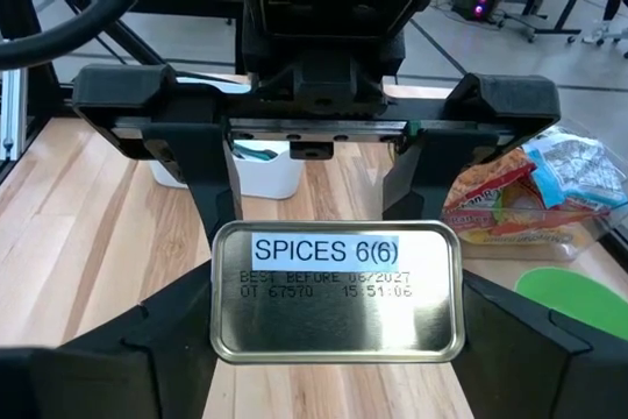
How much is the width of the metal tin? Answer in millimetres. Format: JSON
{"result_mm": 32}
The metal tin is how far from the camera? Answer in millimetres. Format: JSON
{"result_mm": 86}
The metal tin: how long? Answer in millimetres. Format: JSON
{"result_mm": 57}
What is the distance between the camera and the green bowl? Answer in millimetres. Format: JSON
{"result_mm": 364}
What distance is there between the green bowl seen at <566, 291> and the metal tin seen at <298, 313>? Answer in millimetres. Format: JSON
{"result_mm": 385}
